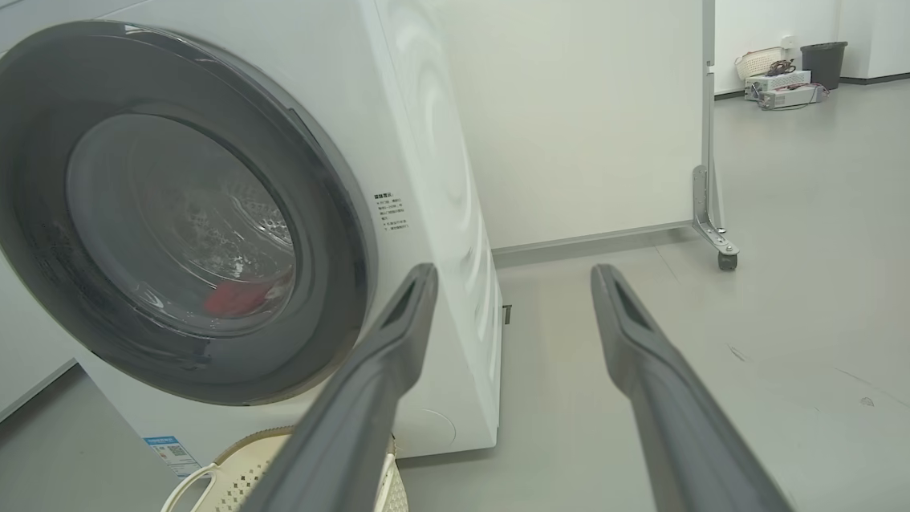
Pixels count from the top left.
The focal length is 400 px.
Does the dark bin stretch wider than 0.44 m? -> nope
